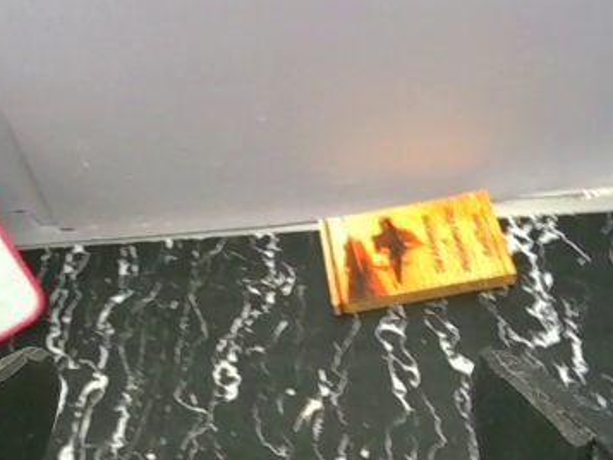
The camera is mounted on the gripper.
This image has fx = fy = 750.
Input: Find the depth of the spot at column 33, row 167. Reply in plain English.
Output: The range from the camera to the spot at column 33, row 167 is 786 mm.
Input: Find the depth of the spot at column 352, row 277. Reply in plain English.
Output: The range from the camera to the spot at column 352, row 277 is 728 mm.
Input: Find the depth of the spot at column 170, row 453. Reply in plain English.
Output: The range from the camera to the spot at column 170, row 453 is 645 mm.
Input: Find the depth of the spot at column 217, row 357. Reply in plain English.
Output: The range from the camera to the spot at column 217, row 357 is 707 mm.
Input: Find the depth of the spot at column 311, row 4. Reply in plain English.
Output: The range from the camera to the spot at column 311, row 4 is 647 mm.
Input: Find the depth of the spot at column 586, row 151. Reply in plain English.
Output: The range from the camera to the spot at column 586, row 151 is 760 mm.
